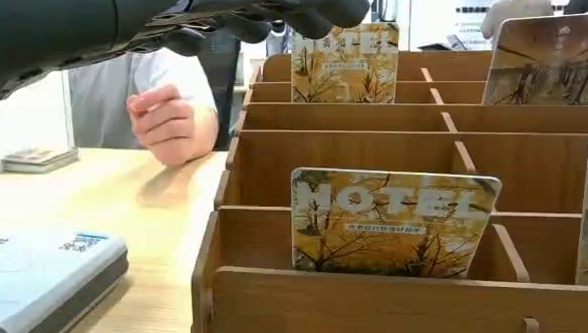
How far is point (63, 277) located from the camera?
175mm

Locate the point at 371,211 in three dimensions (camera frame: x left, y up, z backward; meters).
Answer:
(-0.018, -0.010, -0.103)

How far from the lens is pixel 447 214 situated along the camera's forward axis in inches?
4.02

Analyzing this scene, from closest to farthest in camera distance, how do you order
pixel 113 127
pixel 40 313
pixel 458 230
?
pixel 458 230
pixel 40 313
pixel 113 127

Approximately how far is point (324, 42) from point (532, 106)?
85mm

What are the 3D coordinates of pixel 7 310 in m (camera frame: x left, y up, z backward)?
(0.103, -0.052, -0.148)

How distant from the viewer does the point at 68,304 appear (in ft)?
0.56

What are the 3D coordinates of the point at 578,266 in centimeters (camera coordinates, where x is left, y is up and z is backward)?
(-7.6, -2.7, -12.4)

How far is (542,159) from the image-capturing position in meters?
0.16

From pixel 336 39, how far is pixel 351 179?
100mm

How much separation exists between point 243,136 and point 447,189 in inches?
3.43

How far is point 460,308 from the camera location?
111 millimetres

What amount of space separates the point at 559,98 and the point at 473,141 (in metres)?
0.05

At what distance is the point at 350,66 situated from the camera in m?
0.18

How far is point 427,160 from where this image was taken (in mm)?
164

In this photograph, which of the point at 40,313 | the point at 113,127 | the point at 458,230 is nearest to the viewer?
the point at 458,230

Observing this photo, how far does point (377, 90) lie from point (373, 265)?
0.09 meters

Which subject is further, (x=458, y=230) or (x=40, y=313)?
(x=40, y=313)

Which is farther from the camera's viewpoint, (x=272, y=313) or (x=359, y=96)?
(x=359, y=96)

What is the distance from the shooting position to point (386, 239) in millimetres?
110

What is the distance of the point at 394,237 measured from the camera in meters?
0.11

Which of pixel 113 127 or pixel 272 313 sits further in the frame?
pixel 113 127

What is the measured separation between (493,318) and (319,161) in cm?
7.8
